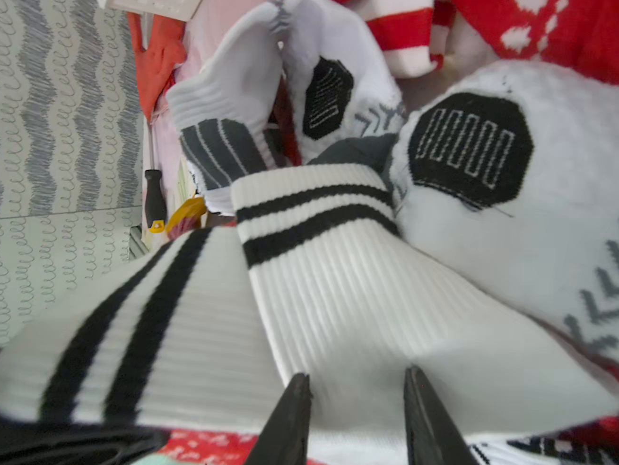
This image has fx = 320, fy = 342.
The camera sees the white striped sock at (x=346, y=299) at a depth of 105 mm.
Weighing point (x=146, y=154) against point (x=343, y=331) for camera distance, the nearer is point (x=343, y=331).
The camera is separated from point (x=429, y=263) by 108 mm.
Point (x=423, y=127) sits 125 mm from the camera.
